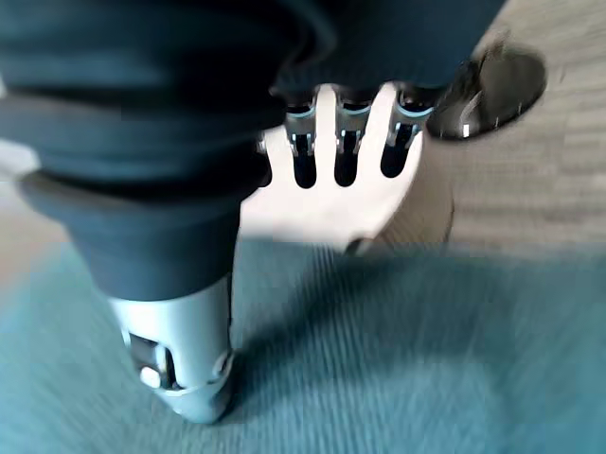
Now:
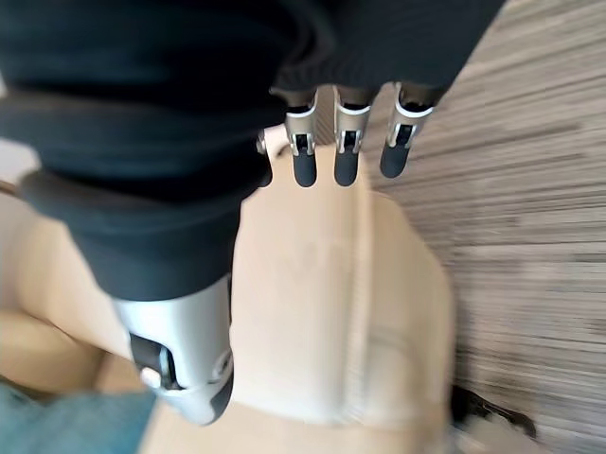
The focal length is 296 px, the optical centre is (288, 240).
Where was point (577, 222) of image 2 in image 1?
out of view
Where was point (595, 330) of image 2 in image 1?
out of view
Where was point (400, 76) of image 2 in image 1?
on the gripper
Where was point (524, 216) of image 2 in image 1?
out of view
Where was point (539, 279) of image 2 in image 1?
out of view
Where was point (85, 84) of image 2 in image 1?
on the gripper
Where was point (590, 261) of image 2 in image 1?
out of view
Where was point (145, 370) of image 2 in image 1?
on the gripper
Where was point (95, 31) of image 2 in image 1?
on the gripper
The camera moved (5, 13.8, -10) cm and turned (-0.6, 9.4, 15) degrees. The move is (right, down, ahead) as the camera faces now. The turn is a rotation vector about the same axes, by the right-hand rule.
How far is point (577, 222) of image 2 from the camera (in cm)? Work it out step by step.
Match in image 1: out of view, so can't triangulate
Depth by eye: about 52.3 cm
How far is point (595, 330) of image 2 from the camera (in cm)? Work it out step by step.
Match in image 1: out of view, so can't triangulate
Depth by eye: about 46.9 cm
